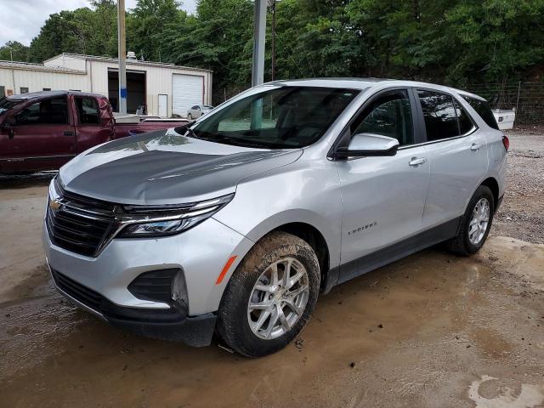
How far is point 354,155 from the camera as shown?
308 centimetres

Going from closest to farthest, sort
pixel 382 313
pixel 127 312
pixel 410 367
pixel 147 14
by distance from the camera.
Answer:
pixel 127 312, pixel 410 367, pixel 382 313, pixel 147 14

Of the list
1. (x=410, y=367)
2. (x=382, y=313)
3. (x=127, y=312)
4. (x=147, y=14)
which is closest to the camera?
(x=127, y=312)

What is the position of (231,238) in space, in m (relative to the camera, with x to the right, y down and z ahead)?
(-0.21, 0.18, 2.45)

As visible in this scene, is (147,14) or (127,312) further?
(147,14)

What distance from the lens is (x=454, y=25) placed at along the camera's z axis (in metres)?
24.0

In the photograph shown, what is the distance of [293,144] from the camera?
10.4 ft

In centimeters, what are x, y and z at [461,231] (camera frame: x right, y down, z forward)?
(183, 27, 451)

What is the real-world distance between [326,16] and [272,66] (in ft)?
18.2

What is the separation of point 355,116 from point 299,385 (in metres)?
1.83

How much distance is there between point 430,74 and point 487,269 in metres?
26.0

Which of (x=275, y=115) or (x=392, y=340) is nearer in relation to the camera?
(x=392, y=340)

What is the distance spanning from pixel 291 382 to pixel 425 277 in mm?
2133

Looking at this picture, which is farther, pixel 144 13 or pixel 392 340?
pixel 144 13

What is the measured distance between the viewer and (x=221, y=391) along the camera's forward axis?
8.45ft

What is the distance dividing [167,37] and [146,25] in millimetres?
5497

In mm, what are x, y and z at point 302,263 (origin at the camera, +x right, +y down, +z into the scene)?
(187, 372, 2900)

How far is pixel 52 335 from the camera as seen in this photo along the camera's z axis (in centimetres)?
310

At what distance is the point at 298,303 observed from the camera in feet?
9.80

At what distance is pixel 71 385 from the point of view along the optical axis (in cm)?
258

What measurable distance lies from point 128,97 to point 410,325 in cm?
4207

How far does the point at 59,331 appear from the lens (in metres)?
3.16

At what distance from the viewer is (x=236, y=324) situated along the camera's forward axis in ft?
8.48
